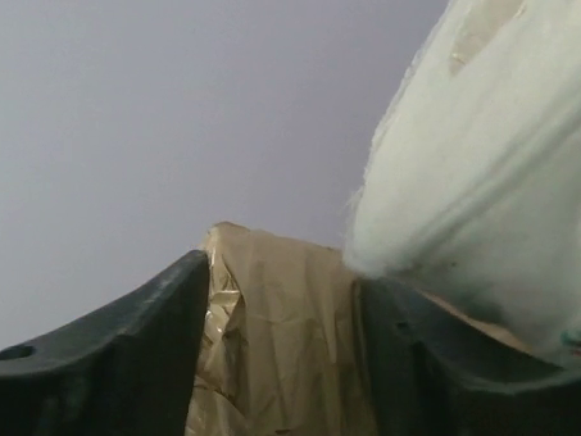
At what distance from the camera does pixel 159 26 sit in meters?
0.310

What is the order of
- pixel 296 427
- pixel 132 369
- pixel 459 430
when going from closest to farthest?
pixel 459 430 → pixel 132 369 → pixel 296 427

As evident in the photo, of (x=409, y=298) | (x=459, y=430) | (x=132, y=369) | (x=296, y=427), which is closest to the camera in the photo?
(x=459, y=430)

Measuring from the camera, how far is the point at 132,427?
3.33 inches

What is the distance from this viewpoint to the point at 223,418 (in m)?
0.128

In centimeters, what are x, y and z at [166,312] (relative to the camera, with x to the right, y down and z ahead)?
(-2.5, 1.9, 10.3)

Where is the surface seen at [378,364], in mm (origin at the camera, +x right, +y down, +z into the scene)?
(19, 31, 108)

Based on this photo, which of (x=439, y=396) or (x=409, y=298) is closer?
(x=439, y=396)

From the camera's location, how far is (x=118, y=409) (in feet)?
0.256

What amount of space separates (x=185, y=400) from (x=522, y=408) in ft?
0.301

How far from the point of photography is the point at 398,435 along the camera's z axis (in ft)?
0.294

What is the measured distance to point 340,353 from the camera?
13.5 cm

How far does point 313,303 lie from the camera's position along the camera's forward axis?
139 mm

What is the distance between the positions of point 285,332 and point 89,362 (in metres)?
0.070

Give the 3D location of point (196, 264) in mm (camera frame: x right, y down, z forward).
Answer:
(-24, 12, 132)

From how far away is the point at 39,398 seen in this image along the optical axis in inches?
2.19

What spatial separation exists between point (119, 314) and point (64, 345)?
1.5 cm

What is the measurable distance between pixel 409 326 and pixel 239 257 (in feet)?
0.225

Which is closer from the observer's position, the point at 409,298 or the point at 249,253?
the point at 409,298

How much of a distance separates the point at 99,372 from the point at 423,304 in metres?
0.061

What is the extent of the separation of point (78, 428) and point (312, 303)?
3.18 inches

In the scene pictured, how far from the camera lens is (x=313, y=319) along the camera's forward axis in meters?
0.137

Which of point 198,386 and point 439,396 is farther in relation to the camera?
point 198,386
